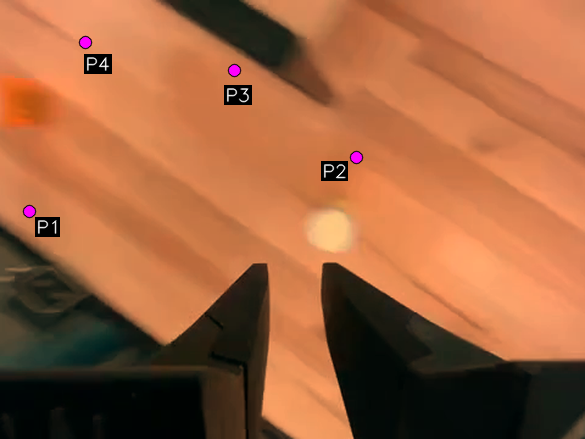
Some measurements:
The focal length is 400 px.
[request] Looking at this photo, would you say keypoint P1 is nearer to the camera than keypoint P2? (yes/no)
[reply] No.
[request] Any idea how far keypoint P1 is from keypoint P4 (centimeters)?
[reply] Roughly 16.8 cm.
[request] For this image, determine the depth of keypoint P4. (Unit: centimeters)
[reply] Roughly 31.0 cm.
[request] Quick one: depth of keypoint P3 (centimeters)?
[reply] Roughly 29.2 cm.
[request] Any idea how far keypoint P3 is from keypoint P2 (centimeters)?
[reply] Roughly 11.1 cm.
